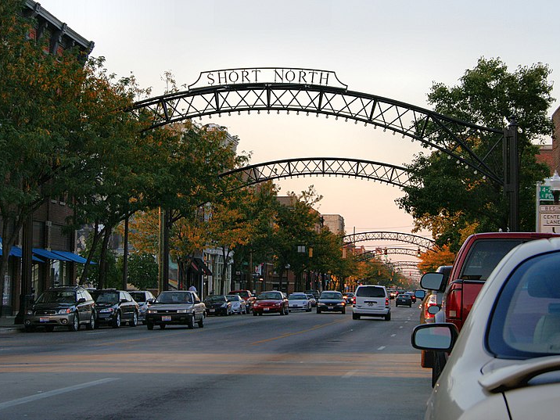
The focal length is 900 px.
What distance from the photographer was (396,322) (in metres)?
46.0

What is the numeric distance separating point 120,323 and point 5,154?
1245 centimetres

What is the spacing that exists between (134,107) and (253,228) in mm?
28554

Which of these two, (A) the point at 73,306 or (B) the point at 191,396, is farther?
(A) the point at 73,306

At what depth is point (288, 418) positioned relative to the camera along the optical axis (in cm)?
1059

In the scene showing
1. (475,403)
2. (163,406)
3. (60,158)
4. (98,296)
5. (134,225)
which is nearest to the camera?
(475,403)

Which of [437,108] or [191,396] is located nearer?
[191,396]

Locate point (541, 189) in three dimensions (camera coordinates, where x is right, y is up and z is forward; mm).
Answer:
(7655, 595, 26290)

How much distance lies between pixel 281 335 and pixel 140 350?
30.0 ft

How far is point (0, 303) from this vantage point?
1379 inches

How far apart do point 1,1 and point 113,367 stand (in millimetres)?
18704

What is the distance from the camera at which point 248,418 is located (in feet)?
34.5

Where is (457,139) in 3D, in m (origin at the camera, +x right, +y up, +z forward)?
(7.25, 2.88, 36.80)

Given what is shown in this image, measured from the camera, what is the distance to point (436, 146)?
37.7 metres

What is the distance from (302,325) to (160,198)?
10.4m

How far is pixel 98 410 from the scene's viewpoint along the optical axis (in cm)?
1101

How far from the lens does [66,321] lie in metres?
34.9

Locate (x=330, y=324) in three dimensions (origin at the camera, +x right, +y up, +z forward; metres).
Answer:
(2.28, -5.21, 40.79)

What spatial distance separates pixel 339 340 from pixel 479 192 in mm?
16868

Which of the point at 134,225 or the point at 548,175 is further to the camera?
the point at 134,225

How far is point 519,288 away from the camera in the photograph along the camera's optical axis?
3620 millimetres

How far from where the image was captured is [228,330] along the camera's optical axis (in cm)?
3437

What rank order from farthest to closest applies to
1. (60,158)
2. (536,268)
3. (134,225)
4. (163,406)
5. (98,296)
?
(134,225) → (98,296) → (60,158) → (163,406) → (536,268)
